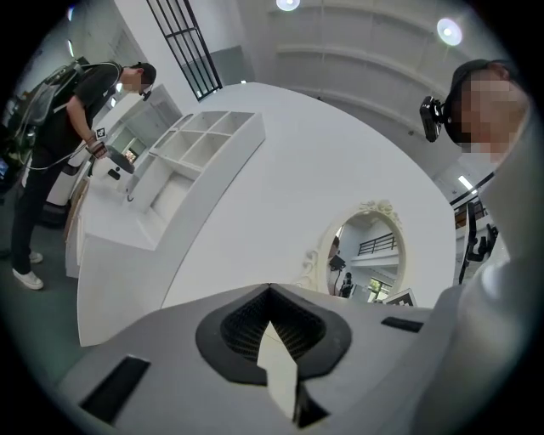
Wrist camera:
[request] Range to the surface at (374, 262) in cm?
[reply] About 54.6 cm
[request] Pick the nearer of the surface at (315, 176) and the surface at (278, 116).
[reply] The surface at (315, 176)
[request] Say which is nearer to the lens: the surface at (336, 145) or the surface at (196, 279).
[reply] The surface at (196, 279)
